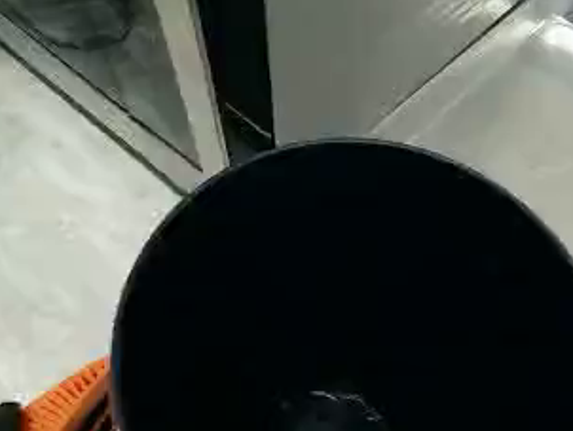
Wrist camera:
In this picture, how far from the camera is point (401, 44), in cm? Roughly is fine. 27 centimetres
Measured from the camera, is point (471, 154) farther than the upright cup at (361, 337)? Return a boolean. True
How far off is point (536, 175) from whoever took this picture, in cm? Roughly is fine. 31 centimetres
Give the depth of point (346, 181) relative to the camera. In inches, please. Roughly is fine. 5 inches
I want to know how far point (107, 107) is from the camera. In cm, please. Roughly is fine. 28 centimetres
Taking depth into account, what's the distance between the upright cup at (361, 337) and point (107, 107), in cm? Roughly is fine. 21 centimetres
